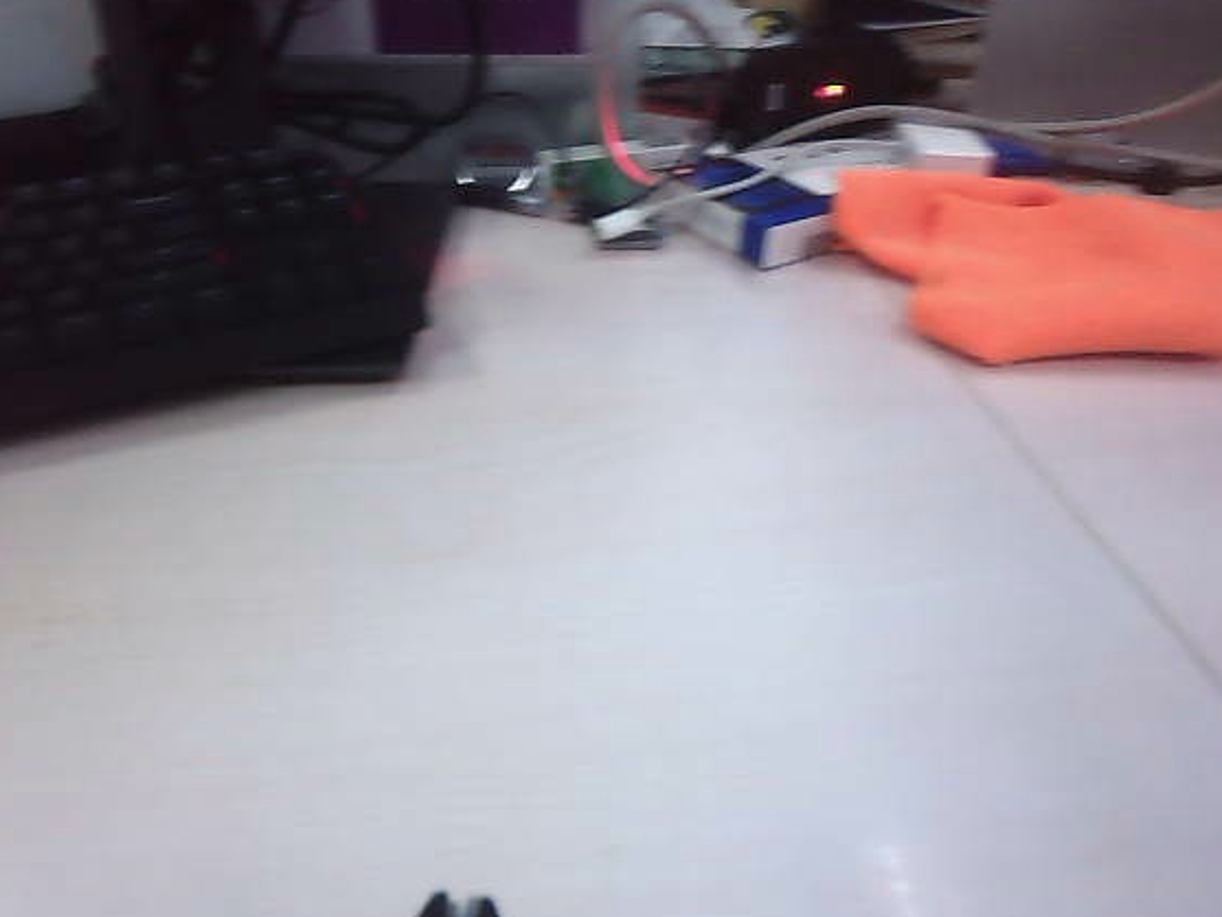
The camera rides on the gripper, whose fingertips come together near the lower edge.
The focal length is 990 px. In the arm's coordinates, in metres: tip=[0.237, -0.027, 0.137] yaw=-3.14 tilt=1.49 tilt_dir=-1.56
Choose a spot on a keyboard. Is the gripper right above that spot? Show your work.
Keyboard: pixel (102, 270)
Where the gripper would land: below the image
Error right in the image ≈ -0.174 m
Error up in the image ≈ 0.318 m
Image right, in the arm's axes = (cos(yaw), sin(yaw)) = (cos(-3.14), sin(-3.14)) = (-1.000, -0.002)
Image up, in the arm's axes = (-sin(yaw), cos(yaw)) = (0.002, -1.000)
Move = error right * image right + error up * image up = -0.174 * (-1.000, -0.002) + 0.318 * (0.002, -1.000) = (0.175, -0.318) m
New position = tip + move = (0.237, -0.027) + (0.175, -0.318) = (0.412, -0.345) m
Distance to move = sqrt(0.175^2 + (-0.318)^2) = 0.363 m
Lined up (within 0.02 m)? 0.363 >= 0.02, so no
